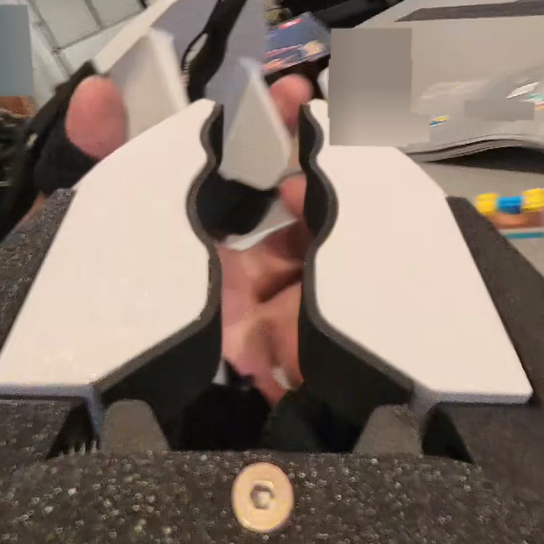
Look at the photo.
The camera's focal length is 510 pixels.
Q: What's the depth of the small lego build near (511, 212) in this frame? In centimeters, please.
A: Looks like 28.0 centimetres.
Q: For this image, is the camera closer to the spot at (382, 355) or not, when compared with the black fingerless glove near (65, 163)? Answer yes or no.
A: Yes.
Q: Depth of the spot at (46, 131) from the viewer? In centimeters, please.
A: It's about 17.1 centimetres away.
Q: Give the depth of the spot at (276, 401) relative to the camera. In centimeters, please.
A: 21.6 centimetres from the camera.
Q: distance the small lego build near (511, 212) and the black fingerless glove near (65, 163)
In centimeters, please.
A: approx 22.8 centimetres
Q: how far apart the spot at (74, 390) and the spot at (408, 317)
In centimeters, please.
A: Roughly 4.5 centimetres in a straight line.
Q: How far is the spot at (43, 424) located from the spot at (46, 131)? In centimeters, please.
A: ~13.6 centimetres
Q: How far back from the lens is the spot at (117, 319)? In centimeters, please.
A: It's roughly 7.5 centimetres from the lens.
